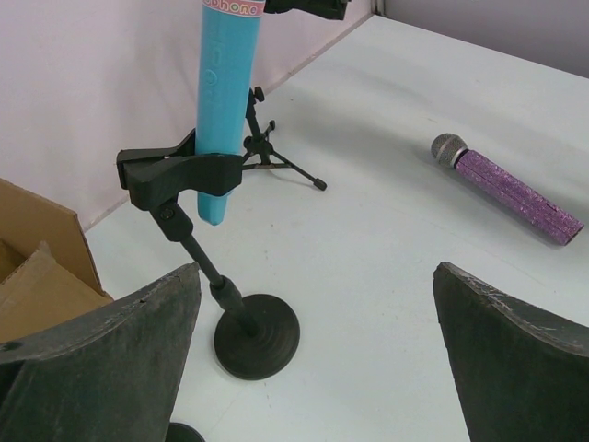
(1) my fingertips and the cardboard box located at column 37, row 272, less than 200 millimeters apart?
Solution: no
